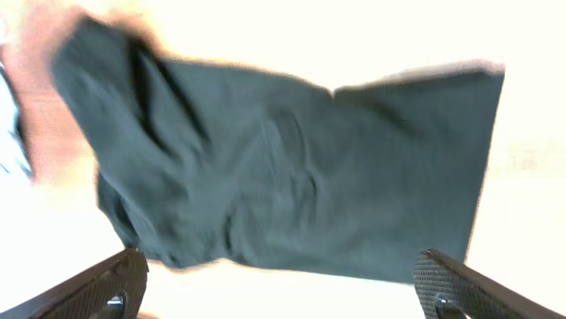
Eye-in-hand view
<question>Is the spot at [351, 187] out past 50 centimetres from the camera? Write 1 for yes and 0 for no.</question>
<answer>0</answer>
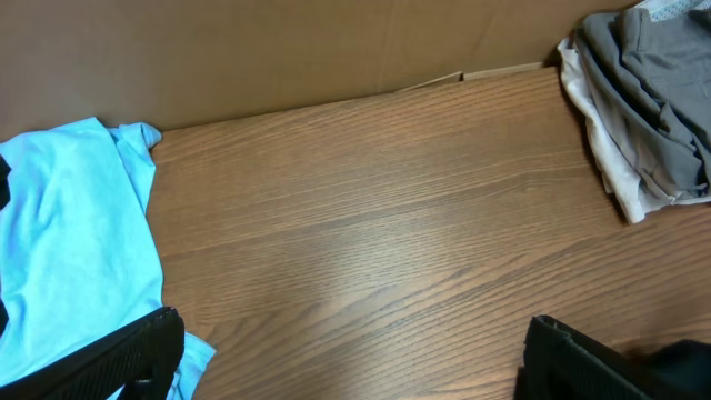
<question>Is the spot at [69, 257] out past 70 centimetres from the camera? Write 1 for yes and 0 for no.</question>
<answer>0</answer>
